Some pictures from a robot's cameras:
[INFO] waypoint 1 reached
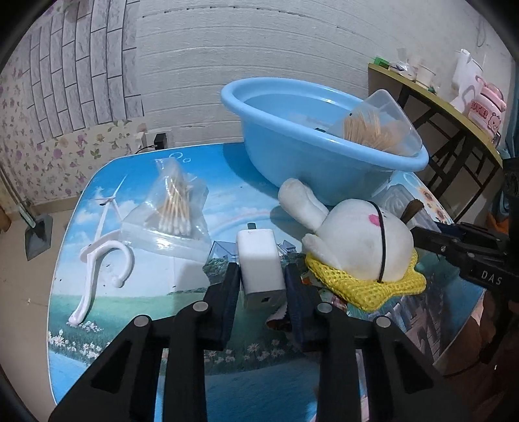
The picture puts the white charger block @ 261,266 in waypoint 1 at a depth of 115 mm.
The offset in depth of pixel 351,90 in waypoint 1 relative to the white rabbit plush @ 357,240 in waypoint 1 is 551 mm.
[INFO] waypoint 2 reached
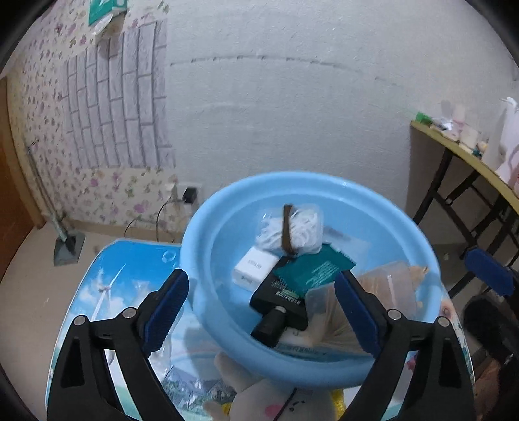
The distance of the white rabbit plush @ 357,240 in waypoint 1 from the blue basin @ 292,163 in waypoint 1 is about 88 mm.
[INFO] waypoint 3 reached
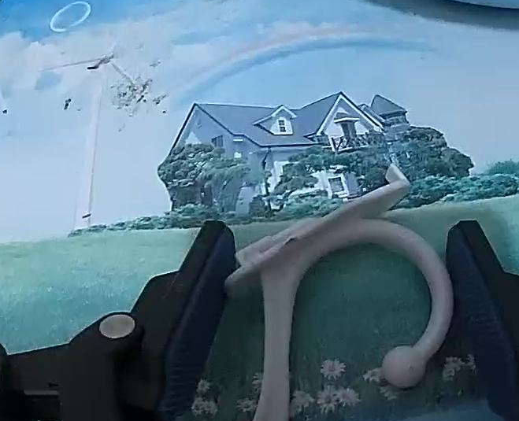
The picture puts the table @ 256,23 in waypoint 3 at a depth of 180 mm.
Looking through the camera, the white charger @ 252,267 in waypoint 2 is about 218 mm away.
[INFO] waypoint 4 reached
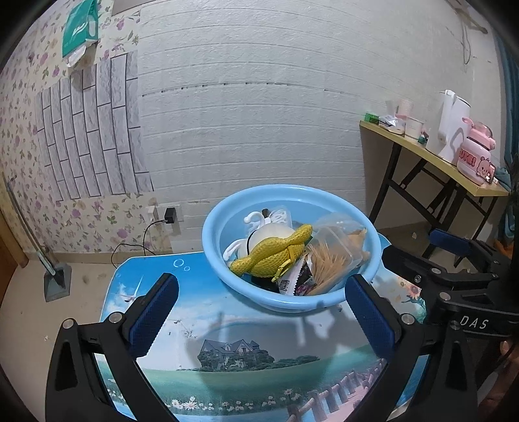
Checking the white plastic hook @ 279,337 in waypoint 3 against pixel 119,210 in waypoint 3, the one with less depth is the white plastic hook @ 279,337 in waypoint 3.
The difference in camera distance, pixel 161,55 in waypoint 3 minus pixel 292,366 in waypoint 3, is 61 mm.
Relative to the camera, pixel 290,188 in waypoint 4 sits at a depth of 374 mm.
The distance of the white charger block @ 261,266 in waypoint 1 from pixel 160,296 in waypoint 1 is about 85 mm.
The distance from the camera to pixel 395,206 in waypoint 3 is 134 mm.
